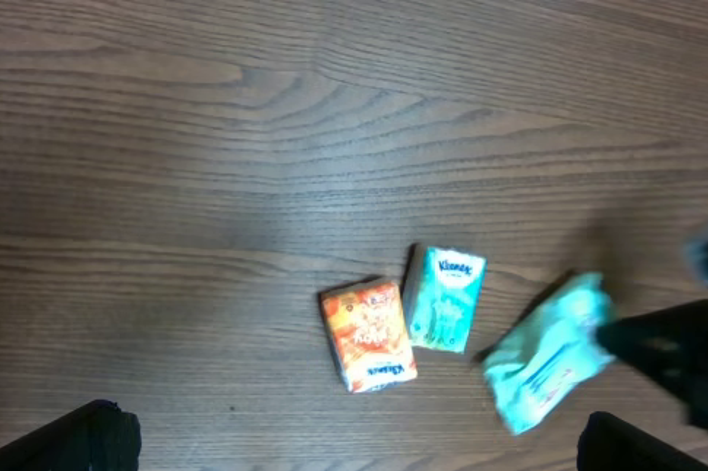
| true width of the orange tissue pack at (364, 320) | 5.2 cm |
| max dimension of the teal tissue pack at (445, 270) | 7.4 cm |
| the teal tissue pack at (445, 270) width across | 5.2 cm |
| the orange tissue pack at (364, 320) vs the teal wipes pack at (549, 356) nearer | the orange tissue pack |
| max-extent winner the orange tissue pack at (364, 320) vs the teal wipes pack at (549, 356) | the teal wipes pack |
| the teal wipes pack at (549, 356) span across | 7.0 cm |
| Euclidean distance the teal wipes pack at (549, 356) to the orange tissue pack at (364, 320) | 16.2 cm |
